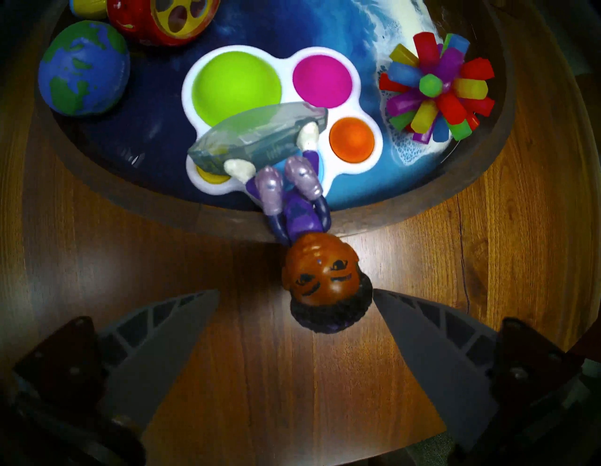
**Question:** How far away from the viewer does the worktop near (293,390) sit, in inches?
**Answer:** Depth: 6.7in.

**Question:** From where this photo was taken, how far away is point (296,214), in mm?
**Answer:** Roughly 103mm from the viewpoint.

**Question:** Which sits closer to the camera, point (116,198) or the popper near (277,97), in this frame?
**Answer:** Point (116,198).

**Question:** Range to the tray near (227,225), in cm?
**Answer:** 11.5cm.

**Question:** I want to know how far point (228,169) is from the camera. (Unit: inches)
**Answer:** Estimated at 4.3in.

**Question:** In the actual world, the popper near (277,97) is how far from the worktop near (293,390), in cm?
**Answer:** About 21.6cm.

